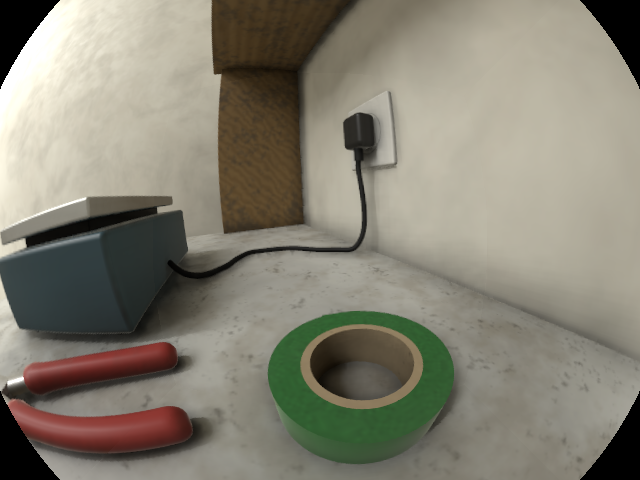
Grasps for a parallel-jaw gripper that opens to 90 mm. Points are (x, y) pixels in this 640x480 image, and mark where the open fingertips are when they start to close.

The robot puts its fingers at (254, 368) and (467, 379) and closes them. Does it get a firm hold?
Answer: Yes

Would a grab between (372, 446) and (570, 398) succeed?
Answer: No

